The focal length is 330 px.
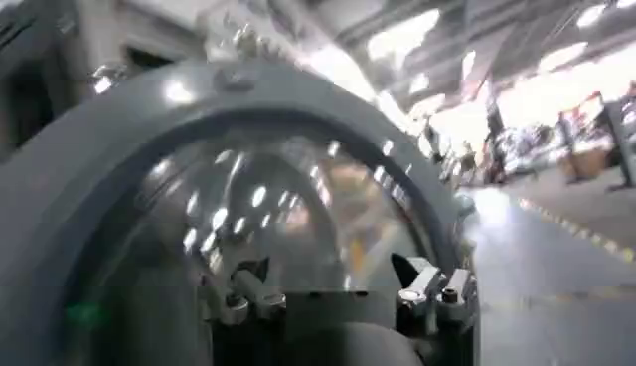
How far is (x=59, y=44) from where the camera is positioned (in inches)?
15.68

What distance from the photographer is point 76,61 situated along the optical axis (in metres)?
0.398

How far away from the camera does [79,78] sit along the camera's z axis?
15.54 inches

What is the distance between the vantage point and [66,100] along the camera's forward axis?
387 millimetres

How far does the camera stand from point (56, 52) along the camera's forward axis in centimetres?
39.5

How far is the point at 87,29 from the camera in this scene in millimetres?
413

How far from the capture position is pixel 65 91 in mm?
389

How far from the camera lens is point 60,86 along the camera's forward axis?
0.389m
